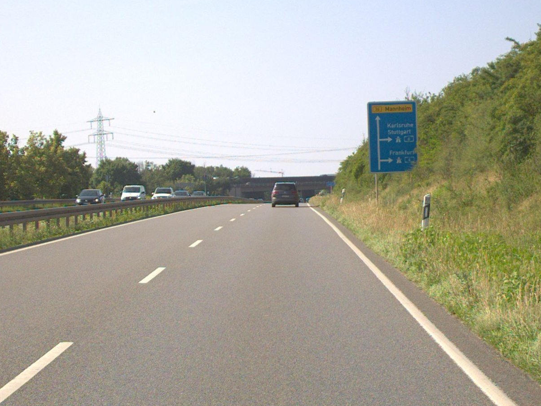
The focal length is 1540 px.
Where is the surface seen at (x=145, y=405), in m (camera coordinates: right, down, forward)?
(-0.84, 1.35, 10.35)

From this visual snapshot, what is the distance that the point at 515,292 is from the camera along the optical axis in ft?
53.2

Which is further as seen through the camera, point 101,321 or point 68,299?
point 68,299

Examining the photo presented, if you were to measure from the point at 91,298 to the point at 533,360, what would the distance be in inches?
301

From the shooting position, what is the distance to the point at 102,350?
44.3ft

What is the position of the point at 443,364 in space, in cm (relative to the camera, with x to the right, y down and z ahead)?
(144, 133, 1277)

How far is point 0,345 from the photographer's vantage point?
13864mm

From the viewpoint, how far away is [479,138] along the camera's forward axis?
193 feet

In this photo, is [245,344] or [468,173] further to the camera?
[468,173]

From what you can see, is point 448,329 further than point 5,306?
No

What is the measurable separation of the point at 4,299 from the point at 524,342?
7672 millimetres

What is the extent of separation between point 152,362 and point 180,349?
1.01 meters

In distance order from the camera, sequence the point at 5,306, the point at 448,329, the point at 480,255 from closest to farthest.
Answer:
the point at 448,329 → the point at 5,306 → the point at 480,255

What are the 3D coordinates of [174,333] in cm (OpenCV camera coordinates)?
(-94, 127, 1510)

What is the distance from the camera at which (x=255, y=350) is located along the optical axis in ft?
44.8

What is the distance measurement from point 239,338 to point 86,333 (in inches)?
60.7

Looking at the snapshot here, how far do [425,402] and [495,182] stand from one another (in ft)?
127

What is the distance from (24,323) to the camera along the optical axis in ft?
52.5

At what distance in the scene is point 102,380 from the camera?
11.5 m

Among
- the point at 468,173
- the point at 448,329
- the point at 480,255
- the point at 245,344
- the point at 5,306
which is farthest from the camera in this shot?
the point at 468,173

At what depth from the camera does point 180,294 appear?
19.8 meters

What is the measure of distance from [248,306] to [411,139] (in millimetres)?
60526

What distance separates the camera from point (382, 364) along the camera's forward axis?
12.7 m
